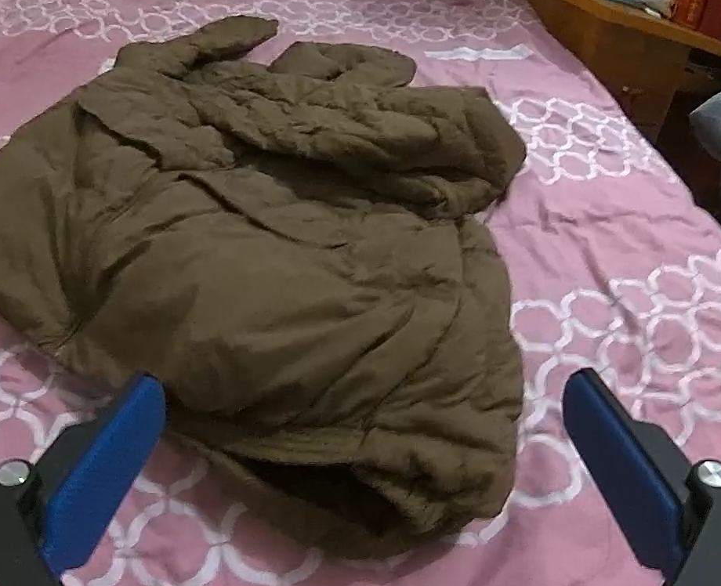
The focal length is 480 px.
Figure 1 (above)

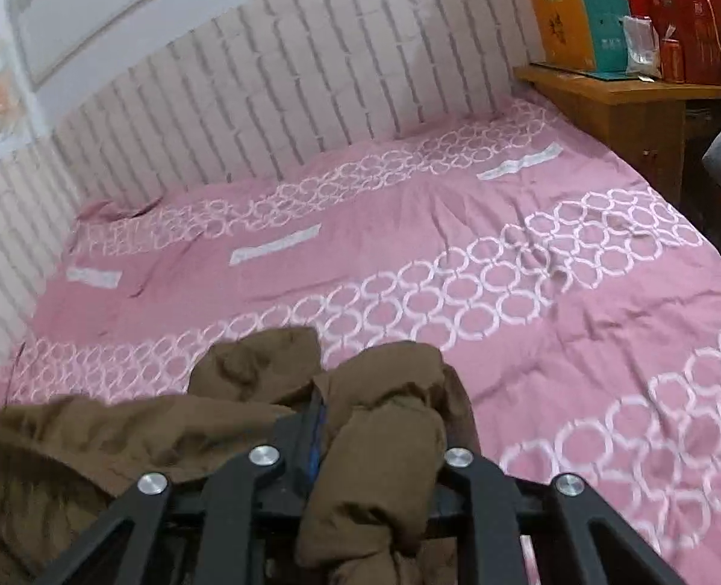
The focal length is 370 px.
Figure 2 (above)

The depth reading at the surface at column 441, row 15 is 34in.
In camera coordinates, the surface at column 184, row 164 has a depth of 42in.
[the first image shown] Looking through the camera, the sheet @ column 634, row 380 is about 14in away.
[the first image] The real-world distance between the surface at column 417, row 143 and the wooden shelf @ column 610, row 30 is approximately 27in.
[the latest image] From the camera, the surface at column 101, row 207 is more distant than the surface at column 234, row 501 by 40in.
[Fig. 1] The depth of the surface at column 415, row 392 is 10in.
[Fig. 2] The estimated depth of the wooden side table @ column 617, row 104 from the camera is 24in.
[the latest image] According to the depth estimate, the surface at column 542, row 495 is 3in from the camera.
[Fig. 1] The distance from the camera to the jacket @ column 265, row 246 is 12in.
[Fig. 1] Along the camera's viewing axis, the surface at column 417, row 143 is 17in out.
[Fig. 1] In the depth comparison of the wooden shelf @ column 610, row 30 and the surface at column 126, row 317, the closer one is the surface at column 126, row 317.
